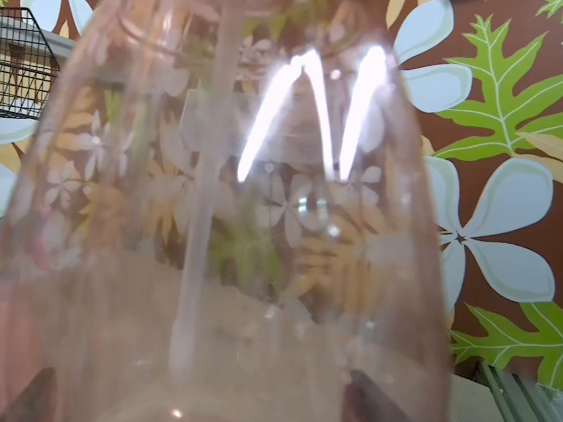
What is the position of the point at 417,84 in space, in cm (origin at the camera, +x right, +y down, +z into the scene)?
(20.9, -19.3, 60.9)

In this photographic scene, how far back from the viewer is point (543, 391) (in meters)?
0.620

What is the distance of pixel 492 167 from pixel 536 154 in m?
0.052

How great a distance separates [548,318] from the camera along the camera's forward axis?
2.039 ft

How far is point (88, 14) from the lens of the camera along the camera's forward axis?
1.828ft

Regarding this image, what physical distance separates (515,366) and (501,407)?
11.3cm

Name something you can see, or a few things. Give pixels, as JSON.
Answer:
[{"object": "translucent orange spray bottle", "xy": [217, 213]}]

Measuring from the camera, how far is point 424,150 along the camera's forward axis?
0.616 meters

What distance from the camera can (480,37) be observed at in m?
0.578

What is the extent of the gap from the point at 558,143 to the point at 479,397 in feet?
1.157

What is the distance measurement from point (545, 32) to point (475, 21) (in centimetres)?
8.3

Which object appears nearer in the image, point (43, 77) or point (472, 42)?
point (43, 77)

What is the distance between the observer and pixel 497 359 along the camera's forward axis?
2.141ft

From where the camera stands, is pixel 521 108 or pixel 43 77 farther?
pixel 521 108

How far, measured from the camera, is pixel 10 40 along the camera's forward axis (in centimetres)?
41.0

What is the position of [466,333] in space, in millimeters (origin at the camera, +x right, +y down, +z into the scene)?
(291, 188, 656)

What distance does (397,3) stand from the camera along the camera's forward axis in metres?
0.597
